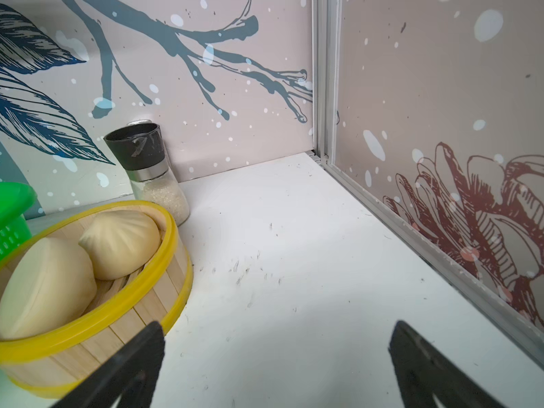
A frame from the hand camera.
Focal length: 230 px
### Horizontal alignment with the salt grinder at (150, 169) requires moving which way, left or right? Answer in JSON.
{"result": "left"}

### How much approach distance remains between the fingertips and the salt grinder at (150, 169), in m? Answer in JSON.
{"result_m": 0.207}

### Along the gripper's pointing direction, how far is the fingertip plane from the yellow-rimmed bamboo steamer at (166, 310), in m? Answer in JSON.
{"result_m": 0.082}

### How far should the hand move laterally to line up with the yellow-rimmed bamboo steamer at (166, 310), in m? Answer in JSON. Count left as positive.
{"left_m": 0.100}

